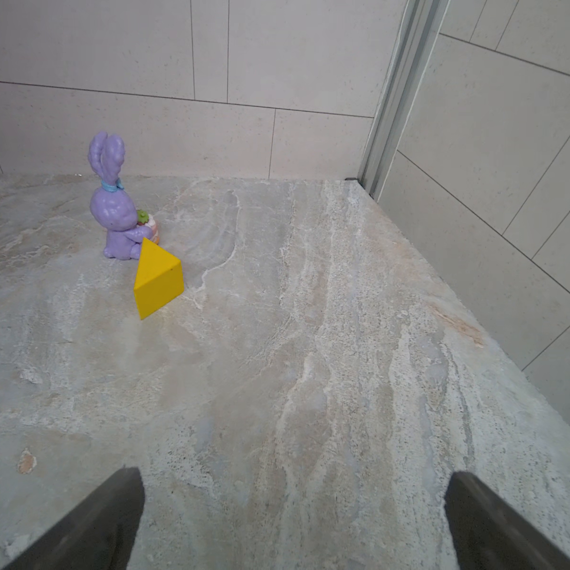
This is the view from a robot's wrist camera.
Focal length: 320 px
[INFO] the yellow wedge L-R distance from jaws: 10cm to the left.
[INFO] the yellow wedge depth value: 23cm.
